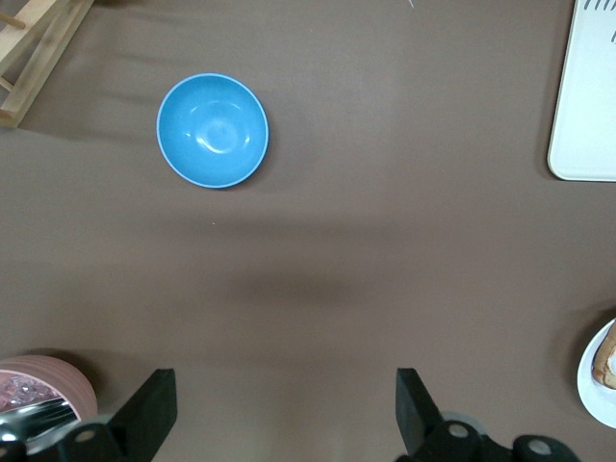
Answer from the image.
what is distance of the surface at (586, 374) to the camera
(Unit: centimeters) 58.0 centimeters
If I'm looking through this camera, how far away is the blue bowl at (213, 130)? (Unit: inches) 19.4 inches
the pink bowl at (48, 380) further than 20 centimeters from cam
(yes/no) yes
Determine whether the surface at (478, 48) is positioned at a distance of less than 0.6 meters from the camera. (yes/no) yes
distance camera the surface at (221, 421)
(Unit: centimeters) 60.4 centimeters
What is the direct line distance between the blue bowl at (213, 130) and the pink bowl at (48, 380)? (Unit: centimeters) 39.5 centimeters
